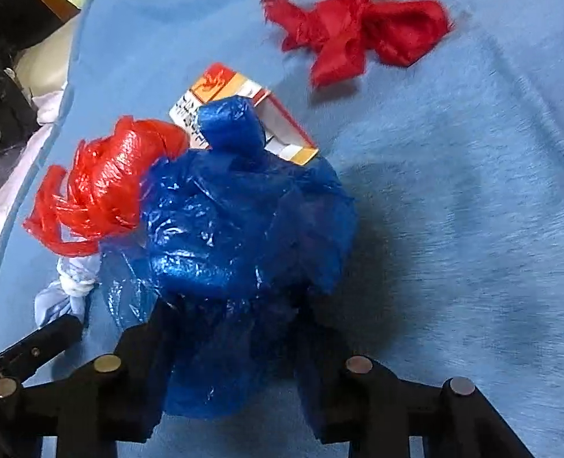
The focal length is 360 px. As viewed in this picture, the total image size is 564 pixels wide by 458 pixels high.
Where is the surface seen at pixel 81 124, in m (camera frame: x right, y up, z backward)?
(-0.251, 0.131, -0.382)

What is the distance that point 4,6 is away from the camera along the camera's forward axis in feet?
1.922

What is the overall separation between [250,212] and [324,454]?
3.84 inches

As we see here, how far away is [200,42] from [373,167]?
0.265 m

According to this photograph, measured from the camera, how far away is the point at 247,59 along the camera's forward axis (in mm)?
267

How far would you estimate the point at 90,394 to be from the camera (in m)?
0.063

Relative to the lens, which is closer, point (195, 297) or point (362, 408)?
point (362, 408)

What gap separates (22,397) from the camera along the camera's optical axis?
0.198ft

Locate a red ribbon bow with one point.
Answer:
[355,22]

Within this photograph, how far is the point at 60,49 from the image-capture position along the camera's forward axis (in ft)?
1.775

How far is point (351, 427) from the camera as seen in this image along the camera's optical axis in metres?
0.071

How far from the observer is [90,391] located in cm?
6.4

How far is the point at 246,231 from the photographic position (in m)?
0.097

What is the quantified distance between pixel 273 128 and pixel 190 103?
0.061 metres

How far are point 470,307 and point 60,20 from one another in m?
1.015

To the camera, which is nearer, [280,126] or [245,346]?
[245,346]

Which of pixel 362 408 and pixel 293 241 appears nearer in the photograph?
pixel 362 408

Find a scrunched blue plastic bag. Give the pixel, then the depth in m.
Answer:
(246,235), 0.096 m

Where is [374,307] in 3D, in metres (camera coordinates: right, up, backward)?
(0.038, -0.032, -0.138)
